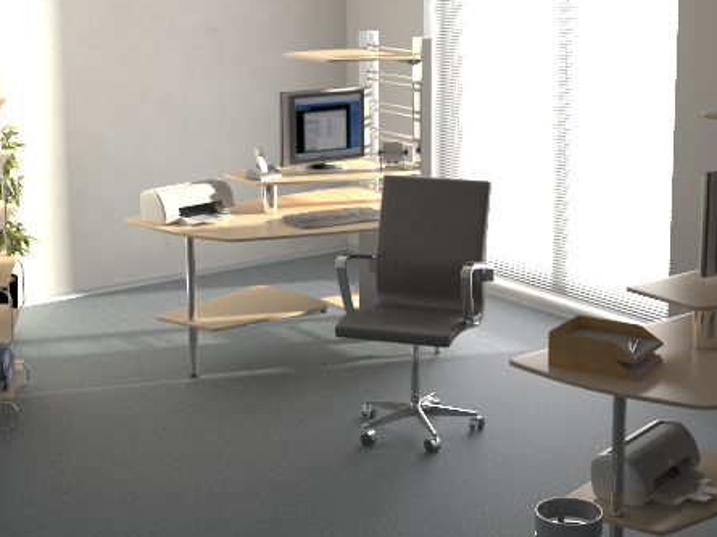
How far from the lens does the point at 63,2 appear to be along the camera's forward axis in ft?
26.1

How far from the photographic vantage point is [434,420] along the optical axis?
630 cm

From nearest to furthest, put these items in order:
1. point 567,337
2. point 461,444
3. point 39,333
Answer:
point 567,337 < point 461,444 < point 39,333

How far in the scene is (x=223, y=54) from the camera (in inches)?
339

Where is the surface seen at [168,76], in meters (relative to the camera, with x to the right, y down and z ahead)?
(-1.12, -1.13, 8.43)

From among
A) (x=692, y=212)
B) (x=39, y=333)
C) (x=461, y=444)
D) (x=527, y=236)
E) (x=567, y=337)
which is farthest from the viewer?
(x=527, y=236)

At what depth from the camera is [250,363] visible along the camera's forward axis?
7106mm

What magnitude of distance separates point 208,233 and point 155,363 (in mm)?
862

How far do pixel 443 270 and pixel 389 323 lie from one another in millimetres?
455

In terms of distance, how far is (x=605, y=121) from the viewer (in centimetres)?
742

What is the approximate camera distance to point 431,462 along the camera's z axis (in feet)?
19.2

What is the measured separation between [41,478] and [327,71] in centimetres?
408

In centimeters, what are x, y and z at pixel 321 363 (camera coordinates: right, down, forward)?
(-18, 47, 709)

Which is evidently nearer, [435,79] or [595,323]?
[595,323]

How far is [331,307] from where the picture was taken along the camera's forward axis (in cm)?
807

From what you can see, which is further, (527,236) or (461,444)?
(527,236)

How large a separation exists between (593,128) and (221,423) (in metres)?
2.72

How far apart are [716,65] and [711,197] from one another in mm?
1984

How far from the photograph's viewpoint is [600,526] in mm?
4412

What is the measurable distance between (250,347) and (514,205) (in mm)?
1819

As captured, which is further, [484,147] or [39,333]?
[484,147]

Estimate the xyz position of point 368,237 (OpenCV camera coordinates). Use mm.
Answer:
(51, -159, 7334)

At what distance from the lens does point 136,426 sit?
20.6ft
